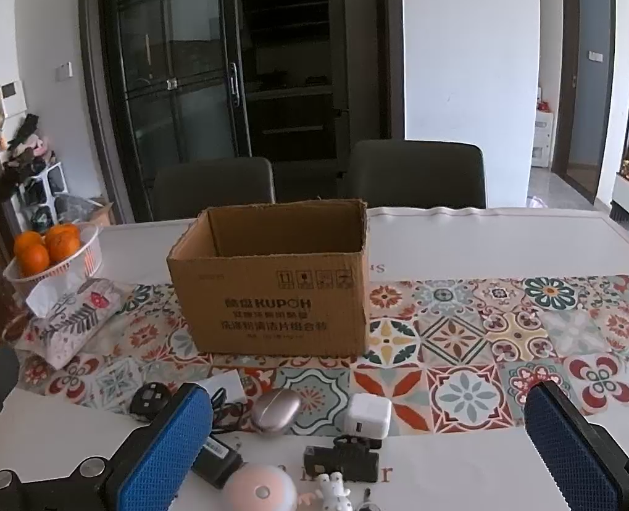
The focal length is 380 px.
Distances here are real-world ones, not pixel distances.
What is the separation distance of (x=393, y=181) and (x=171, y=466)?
0.972 meters

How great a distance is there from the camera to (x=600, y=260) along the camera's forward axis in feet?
1.896

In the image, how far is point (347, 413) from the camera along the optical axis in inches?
13.55

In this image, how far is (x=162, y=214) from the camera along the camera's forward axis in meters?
0.997

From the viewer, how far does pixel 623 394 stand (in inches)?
12.75

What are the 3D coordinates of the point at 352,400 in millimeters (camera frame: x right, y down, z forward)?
(36, 146, 362)

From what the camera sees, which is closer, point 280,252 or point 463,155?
point 280,252

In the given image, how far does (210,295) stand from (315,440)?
0.201 meters

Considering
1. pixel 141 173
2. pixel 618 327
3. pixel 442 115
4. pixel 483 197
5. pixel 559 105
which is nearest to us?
pixel 618 327

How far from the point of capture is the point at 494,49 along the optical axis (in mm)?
1283

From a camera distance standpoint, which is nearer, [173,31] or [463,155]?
[463,155]

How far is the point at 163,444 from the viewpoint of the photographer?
8.1cm

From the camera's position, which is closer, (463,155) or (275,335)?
(275,335)

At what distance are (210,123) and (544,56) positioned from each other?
124.37 inches

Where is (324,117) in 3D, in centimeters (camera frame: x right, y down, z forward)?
(3.9, -76.0, 200.6)

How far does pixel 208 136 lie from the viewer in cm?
178.7

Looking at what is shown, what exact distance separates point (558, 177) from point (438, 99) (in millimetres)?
2538

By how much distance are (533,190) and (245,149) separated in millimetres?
2454

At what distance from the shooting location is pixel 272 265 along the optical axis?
1.309 feet

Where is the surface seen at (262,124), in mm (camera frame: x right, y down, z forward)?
(-305, -728, 2027)

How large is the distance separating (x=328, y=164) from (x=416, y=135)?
73.5cm

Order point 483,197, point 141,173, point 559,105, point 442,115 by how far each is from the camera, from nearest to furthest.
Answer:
1. point 483,197
2. point 442,115
3. point 141,173
4. point 559,105

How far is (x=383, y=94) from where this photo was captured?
1.573 metres
